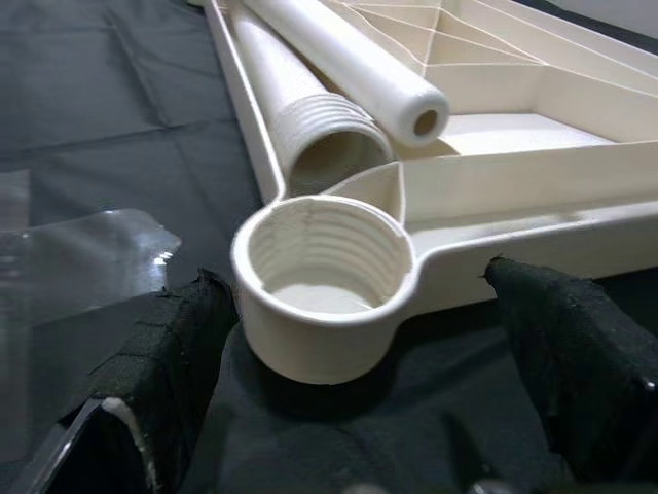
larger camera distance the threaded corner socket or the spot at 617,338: the threaded corner socket
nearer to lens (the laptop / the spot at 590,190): laptop not visible
